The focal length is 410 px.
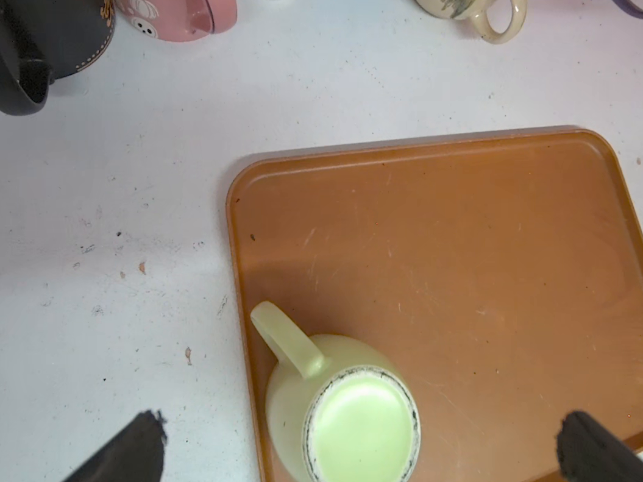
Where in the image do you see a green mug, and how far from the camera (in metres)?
[347, 439], 0.196 metres

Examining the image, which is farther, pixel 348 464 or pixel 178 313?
pixel 178 313

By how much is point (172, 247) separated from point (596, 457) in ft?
0.890

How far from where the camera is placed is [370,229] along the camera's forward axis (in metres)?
0.325

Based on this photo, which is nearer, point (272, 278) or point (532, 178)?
point (272, 278)

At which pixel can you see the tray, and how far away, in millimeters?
(503, 252), 345 millimeters

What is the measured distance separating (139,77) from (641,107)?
505 mm

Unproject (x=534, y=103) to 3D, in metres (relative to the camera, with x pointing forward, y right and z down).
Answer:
(0.387, 0.217, -0.131)

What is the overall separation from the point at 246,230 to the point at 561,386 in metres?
0.282

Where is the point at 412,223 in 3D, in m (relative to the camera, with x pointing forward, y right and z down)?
(0.333, 0.076, -0.014)

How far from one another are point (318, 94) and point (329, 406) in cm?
23.8

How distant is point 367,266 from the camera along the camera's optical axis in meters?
0.319

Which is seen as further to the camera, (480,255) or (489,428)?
(480,255)

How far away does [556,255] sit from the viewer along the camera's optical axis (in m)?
0.355

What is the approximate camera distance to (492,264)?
0.340 meters

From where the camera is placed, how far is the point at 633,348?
0.353 meters

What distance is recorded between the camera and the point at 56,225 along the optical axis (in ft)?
0.941

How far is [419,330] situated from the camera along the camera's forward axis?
318 millimetres

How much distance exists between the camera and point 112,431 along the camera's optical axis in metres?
0.272
